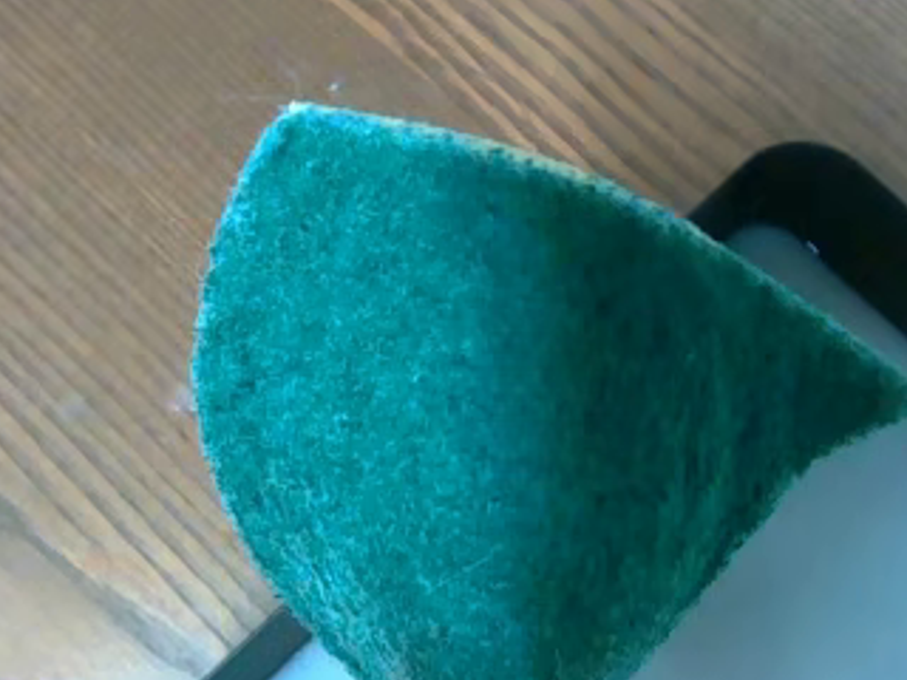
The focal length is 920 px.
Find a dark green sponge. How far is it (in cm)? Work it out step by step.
Location: (522, 395)
Endpoints: (288, 602), (650, 204)
Span in pixels = √((650 − 288)² + (602 − 204)²) = 538 px
Physical span ≈ 5.0 cm
Depth = focal length × physical span ÷ span in pixels = 920 × 5.0 ÷ 538 = 8.6 cm
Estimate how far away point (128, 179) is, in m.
0.288
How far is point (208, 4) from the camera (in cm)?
30.1
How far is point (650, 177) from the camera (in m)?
0.300
